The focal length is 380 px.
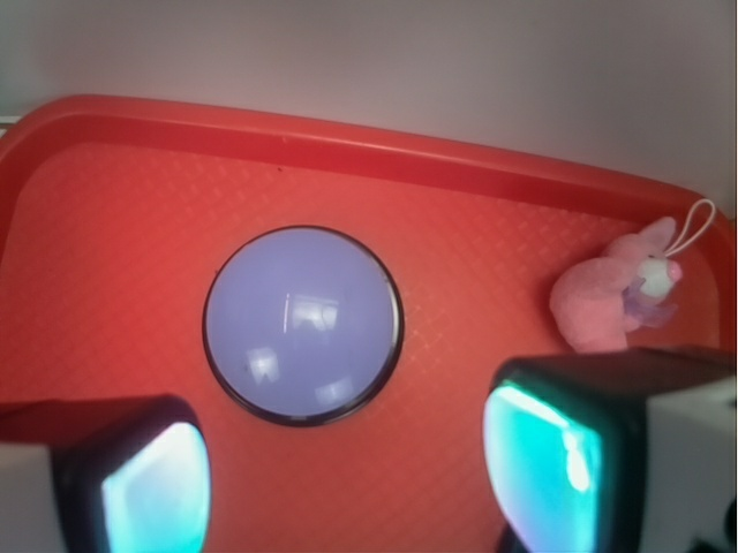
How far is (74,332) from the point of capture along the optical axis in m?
0.17

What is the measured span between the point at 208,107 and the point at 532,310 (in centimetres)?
18.0

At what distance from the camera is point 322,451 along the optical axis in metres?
0.16

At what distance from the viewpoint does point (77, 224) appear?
17.4cm

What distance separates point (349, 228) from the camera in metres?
0.18

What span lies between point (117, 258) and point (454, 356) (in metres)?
0.16

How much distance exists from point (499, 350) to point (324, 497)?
102 mm

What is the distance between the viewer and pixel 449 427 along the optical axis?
0.17 m

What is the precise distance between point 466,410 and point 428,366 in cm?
2.6

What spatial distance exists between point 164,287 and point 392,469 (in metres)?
0.13

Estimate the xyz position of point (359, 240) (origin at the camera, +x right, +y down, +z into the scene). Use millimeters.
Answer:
(4, -20, 179)

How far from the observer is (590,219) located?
0.19 metres

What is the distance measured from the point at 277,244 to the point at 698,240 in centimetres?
21.4

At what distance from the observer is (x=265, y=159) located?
0.594 feet

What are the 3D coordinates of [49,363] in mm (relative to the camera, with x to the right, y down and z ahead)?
(-138, 37, 164)

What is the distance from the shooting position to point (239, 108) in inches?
7.00

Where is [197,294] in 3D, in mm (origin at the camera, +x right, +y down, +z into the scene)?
(-69, 6, 171)

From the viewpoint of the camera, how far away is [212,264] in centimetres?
17.3
